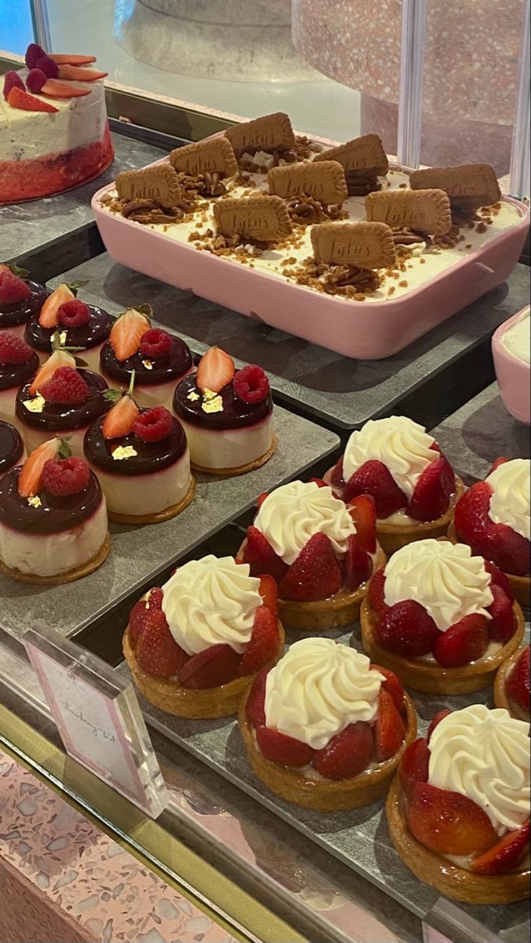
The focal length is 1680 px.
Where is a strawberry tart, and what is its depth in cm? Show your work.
Location: (325, 725)
Opposite edges: (252, 684), (395, 767)
Size in pixels = sqrt((395 - 252)^2 + (767 - 684)^2) = 165 px
Physical size: about 7.8 cm
Distance from the camera = focal length * physical size / size in pixels = 1680 * 7.8 / 165 = 79.4 cm
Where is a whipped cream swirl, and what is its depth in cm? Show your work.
Location: (320, 690)
Opposite edges: (265, 711), (376, 670)
Size in pixels = sqrt((376 - 265)^2 + (711 - 670)^2) = 118 px
Physical size: about 5.6 cm
Distance from the camera = focal length * physical size / size in pixels = 1680 * 5.6 / 118 = 79.7 cm
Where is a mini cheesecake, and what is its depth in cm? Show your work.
Location: (226, 415)
Opposite edges: (211, 348), (239, 473)
Size in pixels = sqrt((239 - 211)^2 + (473 - 348)^2) = 128 px
Physical size: about 7.8 cm
Distance from the camera = focal length * physical size / size in pixels = 1680 * 7.8 / 128 = 102.4 cm
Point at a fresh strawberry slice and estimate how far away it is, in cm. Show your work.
Location: (448, 821)
Opposite edges: (409, 801), (492, 843)
Size in pixels = sqrt((492 - 409)^2 + (843 - 801)^2) = 93 px
Physical size: about 4.1 cm
Distance from the camera = focal length * physical size / size in pixels = 1680 * 4.1 / 93 = 74.1 cm
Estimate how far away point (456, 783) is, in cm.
74.2
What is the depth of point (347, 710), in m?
0.782
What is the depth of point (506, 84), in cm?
99.5
